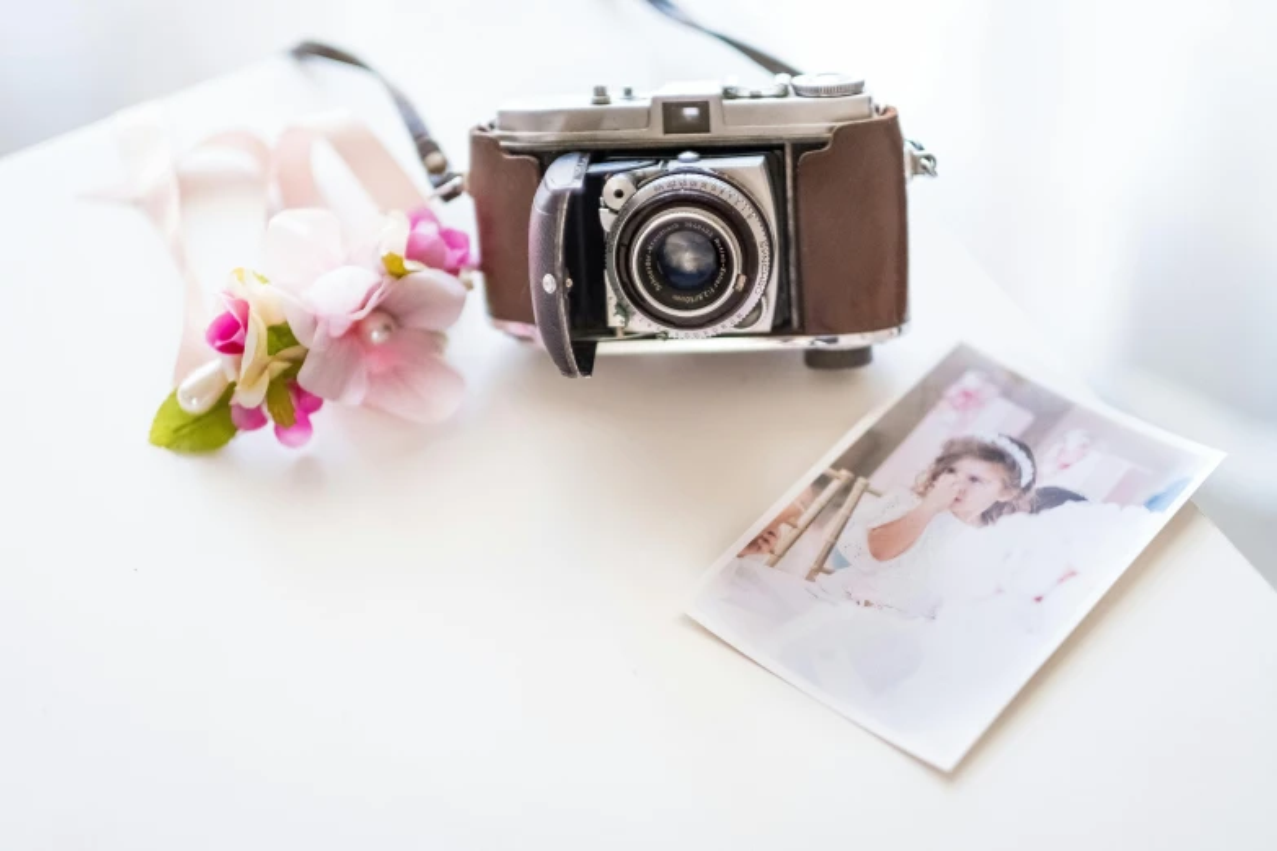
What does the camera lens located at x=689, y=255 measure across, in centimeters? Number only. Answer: 4.6
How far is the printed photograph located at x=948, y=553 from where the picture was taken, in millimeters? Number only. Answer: 489
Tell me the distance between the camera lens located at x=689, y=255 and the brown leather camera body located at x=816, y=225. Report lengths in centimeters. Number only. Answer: 3.9
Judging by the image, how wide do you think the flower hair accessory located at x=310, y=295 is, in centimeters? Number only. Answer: 10.6
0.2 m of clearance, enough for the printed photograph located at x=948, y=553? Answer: yes
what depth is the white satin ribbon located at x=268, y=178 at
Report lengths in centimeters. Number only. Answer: 63.1
